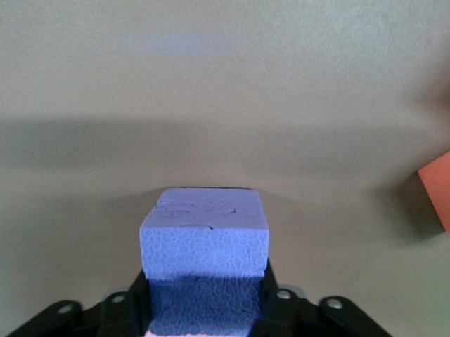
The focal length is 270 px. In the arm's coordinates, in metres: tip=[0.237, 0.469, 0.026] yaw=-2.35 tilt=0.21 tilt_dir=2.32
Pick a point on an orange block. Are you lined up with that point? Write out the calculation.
Orange block: pixel (434, 173)
Spot straight below the gripper: (208, 268)
Offset right in the picture ≈ 0.141 m
Offset up in the picture ≈ 0.051 m
Picture right, in the arm's axes = (cos(yaw), sin(yaw)) = (cos(-2.35), sin(-2.35)) = (-0.703, -0.711)
Picture up, in the arm's axes = (-sin(yaw), cos(yaw)) = (0.711, -0.703)
Move = offset right × picture right + offset up × picture up = 0.141 × (-0.703, -0.711) + 0.051 × (0.711, -0.703) = (-0.063, -0.136) m
Target = tip + move = (0.237, 0.469) + (-0.063, -0.136) = (0.174, 0.333) m
Length of the move = √((-0.063)² + (-0.136)²) = 0.150 m
Lined up (within 0.02 m)? 0.150 ≥ 0.02, so no
